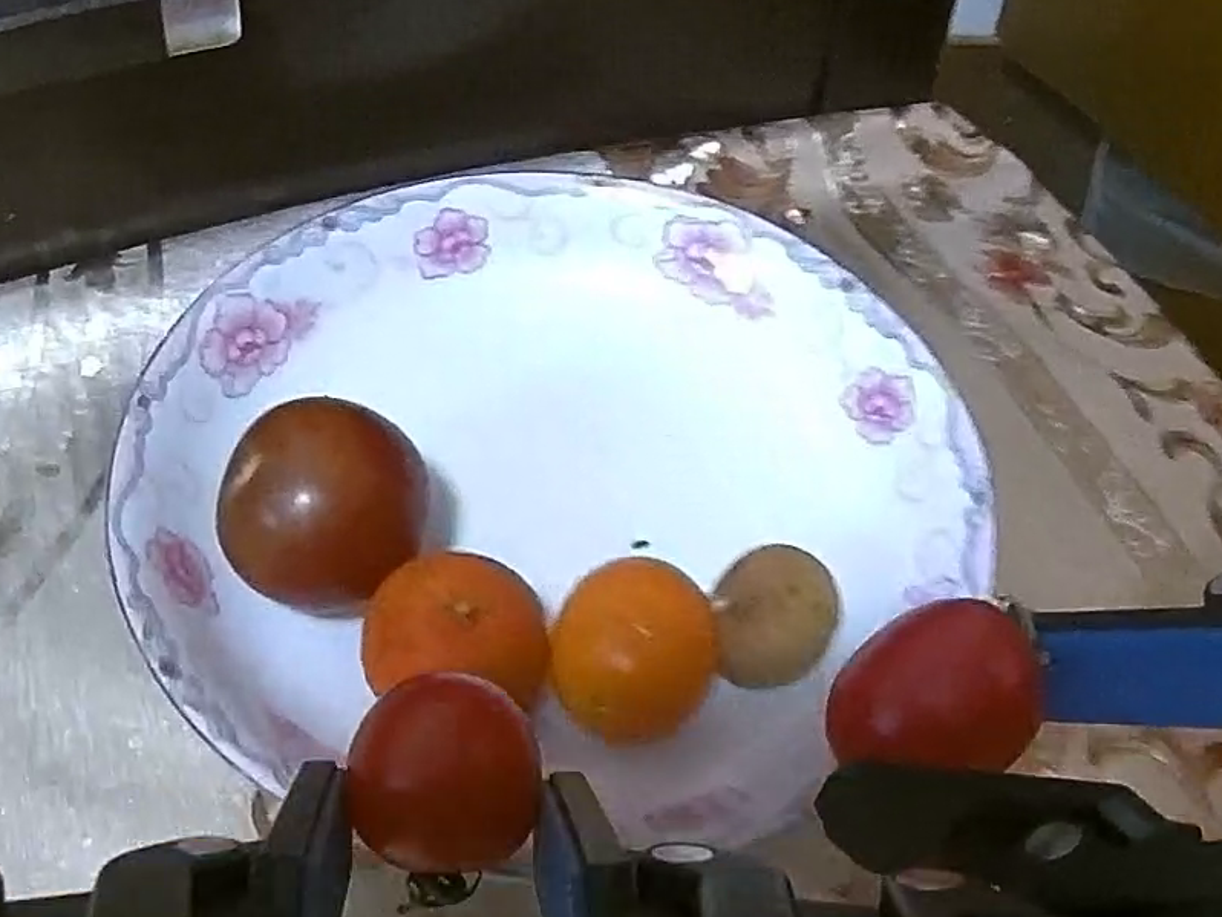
Moving straight at a fixed speed, which of the small round red tomato located at (441,770) or the dark red tomato located at (320,501) would take the camera more seconds to touch?
the dark red tomato

Which has fewer pixel columns between it and the image's right edge: the dark red tomato located at (320,501) or the small brownish round fruit located at (777,613)?
the small brownish round fruit

In the camera's image, would moving the dark red tomato located at (320,501) straight to the right head it toward the small brownish round fruit located at (777,613)?
yes

If the small round red tomato located at (441,770) and the dark red tomato located at (320,501) swapped places, would the small round red tomato located at (441,770) look bigger to the camera afterward?
no

In a y-up frame laid over the photo, is the y component of the offset vector from the small round red tomato located at (441,770) toward the small brownish round fruit located at (777,613) positive or negative?
positive

